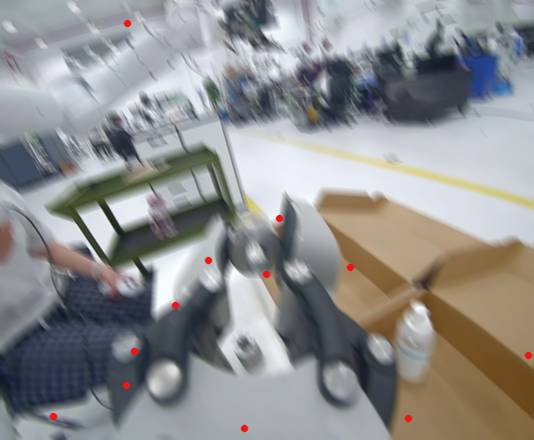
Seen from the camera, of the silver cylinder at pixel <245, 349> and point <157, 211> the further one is point <157, 211>.
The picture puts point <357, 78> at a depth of 4.59 m.
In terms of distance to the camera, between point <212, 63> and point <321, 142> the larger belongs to point <212, 63>.
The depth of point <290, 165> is 3.07 m.
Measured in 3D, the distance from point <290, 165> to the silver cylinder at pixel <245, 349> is 2.88 m.
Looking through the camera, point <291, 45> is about 6.01 m away.
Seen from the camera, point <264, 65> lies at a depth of 5.96 m.
